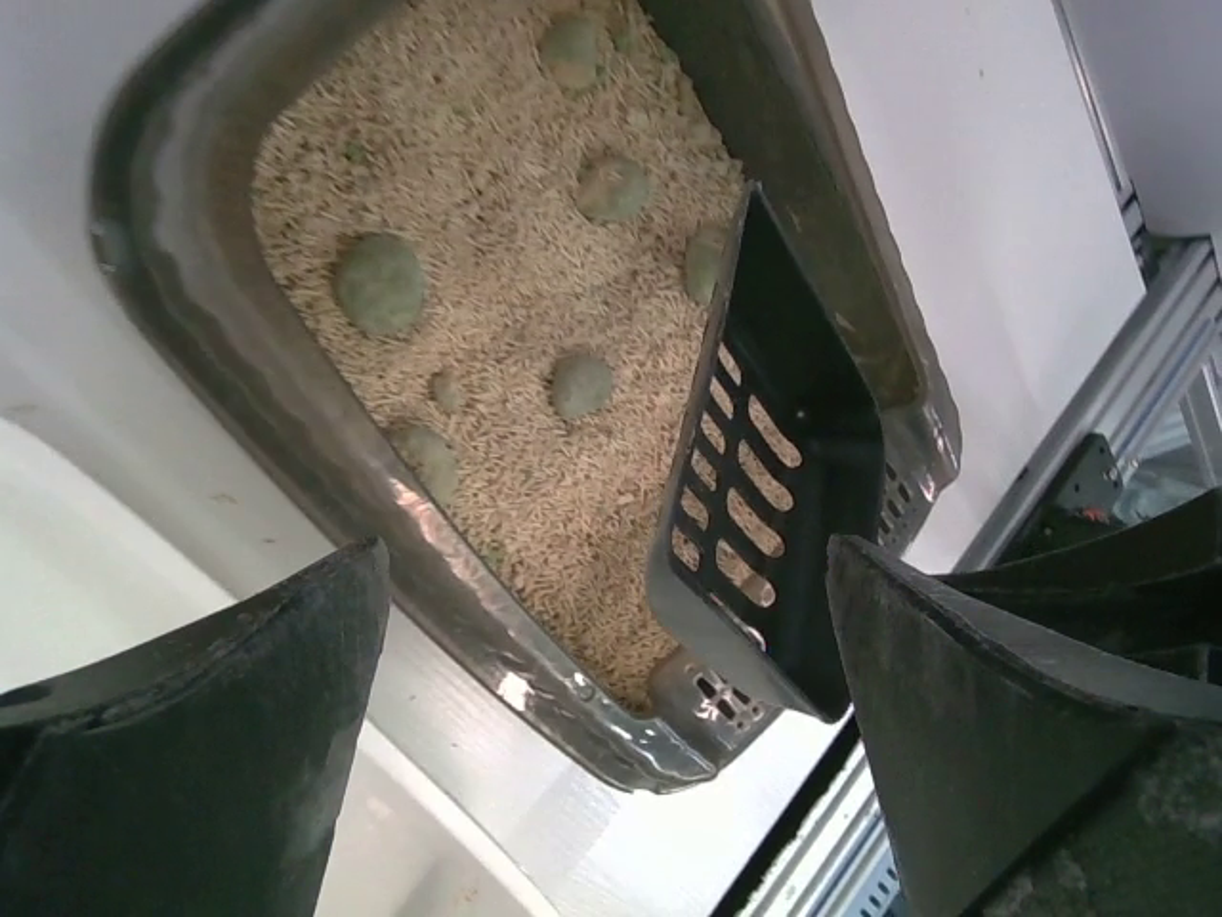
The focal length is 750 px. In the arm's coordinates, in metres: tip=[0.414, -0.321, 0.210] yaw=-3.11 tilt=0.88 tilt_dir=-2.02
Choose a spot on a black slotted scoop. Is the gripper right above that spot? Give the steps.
Black slotted scoop: pixel (778, 453)
Going straight down, the gripper lands at: (413, 464)
Error right in the image ~ 0.086 m
Error up in the image ~ 0.010 m
Image right, in the arm's axes = (cos(yaw), sin(yaw)) = (cos(-3.11), sin(-3.11)) = (-1.000, -0.032)
Image up, in the arm's axes = (-sin(yaw), cos(yaw)) = (0.032, -1.000)
Move = error right * image right + error up * image up = 0.086 * (-1.000, -0.032) + 0.010 * (0.032, -1.000) = (-0.086, -0.013) m
Target = tip + move = (0.414, -0.321) + (-0.086, -0.013) = (0.328, -0.334) m
Length of the move = sqrt((-0.086)**2 + (-0.013)**2) = 0.087 m
Lined up (within 0.02 m)? 0.087 >= 0.02, so no
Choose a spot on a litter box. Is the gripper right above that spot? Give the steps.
Litter box: pixel (180, 142)
Going straight down, the gripper lands at: (413, 464)
Error right in the image ~ -0.070 m
Error up in the image ~ 0.094 m
Image right, in the arm's axes = (cos(yaw), sin(yaw)) = (cos(-3.11), sin(-3.11)) = (-1.000, -0.032)
Image up, in the arm's axes = (-sin(yaw), cos(yaw)) = (0.032, -1.000)
Move = error right * image right + error up * image up = -0.070 * (-1.000, -0.032) + 0.094 * (0.032, -1.000) = (0.073, -0.092) m
Target = tip + move = (0.414, -0.321) + (0.073, -0.092) = (0.487, -0.413) m
Length of the move = sqrt(0.073**2 + (-0.092)**2) = 0.117 m
Lined up (within 0.02 m)? 0.117 >= 0.02, so no
